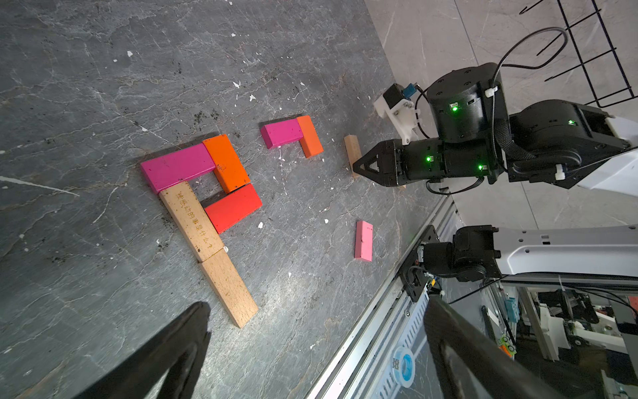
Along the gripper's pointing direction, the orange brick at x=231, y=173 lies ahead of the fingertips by 17.0 cm.
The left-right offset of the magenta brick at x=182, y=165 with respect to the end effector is 13.3 cm left.
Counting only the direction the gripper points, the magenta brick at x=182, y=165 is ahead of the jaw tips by 14.5 cm.
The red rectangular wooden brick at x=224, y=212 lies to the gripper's left.
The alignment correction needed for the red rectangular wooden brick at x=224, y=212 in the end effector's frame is 9.9 cm left and 3.8 cm down.
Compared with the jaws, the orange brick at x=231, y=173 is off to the left.
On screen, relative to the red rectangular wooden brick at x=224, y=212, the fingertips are lower.
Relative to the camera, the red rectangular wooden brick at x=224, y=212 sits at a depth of 23.6 cm.
